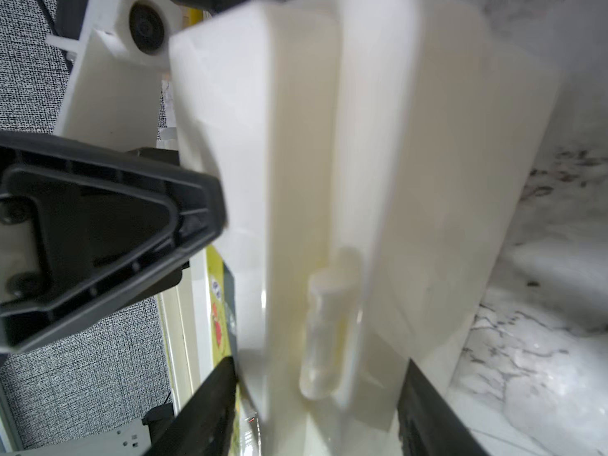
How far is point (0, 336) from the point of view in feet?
0.278

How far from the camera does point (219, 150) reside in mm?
70

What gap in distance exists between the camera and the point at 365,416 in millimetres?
79

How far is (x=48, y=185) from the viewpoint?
8.8 centimetres

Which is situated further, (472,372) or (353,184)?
(472,372)

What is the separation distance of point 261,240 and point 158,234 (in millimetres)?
38

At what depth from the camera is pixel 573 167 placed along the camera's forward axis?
77 millimetres

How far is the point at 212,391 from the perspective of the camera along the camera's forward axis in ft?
0.262

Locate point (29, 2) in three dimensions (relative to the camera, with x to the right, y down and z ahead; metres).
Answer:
(-0.504, -0.388, 0.528)

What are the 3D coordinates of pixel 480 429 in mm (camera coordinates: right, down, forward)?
(76, 80, 117)

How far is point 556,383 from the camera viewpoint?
9.0cm

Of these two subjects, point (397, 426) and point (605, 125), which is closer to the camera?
point (605, 125)

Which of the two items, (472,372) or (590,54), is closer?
(590,54)

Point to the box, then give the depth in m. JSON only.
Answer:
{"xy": [359, 148], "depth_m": 0.053}

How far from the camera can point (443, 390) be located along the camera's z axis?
122 millimetres

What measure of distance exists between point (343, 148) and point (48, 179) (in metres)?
0.091

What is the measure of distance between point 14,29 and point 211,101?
0.753 meters
